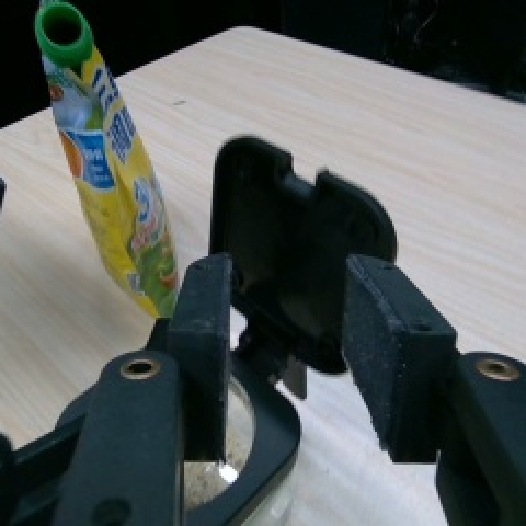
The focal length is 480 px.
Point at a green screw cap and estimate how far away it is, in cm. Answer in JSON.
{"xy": [62, 27], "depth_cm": 19.6}
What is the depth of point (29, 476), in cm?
6.1
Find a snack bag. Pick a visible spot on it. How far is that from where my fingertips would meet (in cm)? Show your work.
Where the fingertips would meet: pixel (284, 290), depth ≈ 11.2 cm
Snack bag: pixel (101, 139), depth ≈ 21.9 cm
Ahead = object depth - fingertip depth = 21.9 - 11.2 = 10.7 cm
Right of the fingertips ≈ -7.6 cm
Down from the fingertips ≈ -6.3 cm
Straight-line distance = sqrt(ahead^2 + right^2 + down^2) = sqrt(10.7^2 + (-7.6)^2 + (-6.3)^2) = 14.6 cm
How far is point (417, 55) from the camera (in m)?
1.75
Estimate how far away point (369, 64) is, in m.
0.57
